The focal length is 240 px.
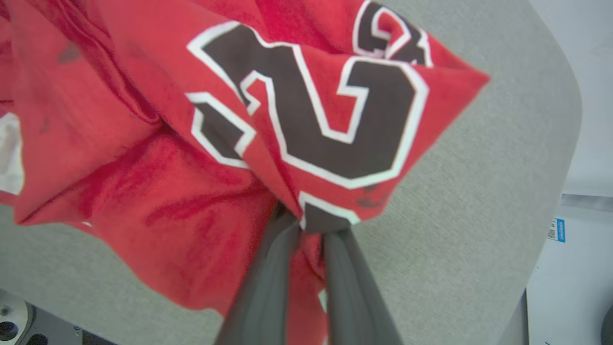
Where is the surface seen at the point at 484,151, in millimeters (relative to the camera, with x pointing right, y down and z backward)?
(164, -18, -210)

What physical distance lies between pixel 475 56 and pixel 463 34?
23 mm

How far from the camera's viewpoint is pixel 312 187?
7.4 cm

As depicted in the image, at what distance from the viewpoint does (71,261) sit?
13.4 cm

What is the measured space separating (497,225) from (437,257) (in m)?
0.080

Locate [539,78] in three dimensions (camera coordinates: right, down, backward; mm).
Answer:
(260, -102, -245)

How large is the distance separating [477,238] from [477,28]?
0.196 m

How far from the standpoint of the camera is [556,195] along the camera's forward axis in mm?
261

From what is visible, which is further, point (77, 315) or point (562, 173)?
point (562, 173)

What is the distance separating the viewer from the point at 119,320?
146 millimetres

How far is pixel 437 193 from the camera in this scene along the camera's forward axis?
19.4 centimetres

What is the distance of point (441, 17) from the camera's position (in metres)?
0.194

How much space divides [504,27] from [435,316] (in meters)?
0.289

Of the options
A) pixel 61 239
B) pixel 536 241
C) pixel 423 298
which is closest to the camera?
pixel 61 239

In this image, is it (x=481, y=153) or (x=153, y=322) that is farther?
(x=481, y=153)

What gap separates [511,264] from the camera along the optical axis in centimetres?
23.4

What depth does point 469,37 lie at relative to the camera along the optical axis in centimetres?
20.5

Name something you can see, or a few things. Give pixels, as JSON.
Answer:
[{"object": "lettering", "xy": [341, 158]}]
